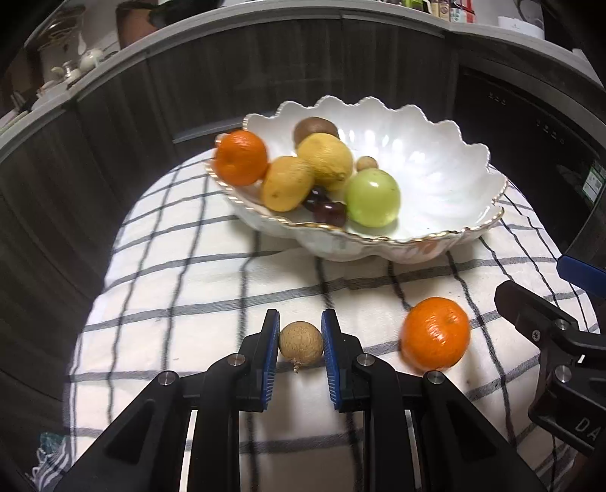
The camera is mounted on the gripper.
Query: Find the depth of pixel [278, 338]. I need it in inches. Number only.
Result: 4.3
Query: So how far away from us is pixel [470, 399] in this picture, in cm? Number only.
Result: 10.0
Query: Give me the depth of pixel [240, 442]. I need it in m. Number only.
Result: 0.102
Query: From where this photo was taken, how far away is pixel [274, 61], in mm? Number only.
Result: 499
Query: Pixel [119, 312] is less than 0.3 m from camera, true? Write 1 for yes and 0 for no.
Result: 1
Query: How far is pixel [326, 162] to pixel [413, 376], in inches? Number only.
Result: 6.9
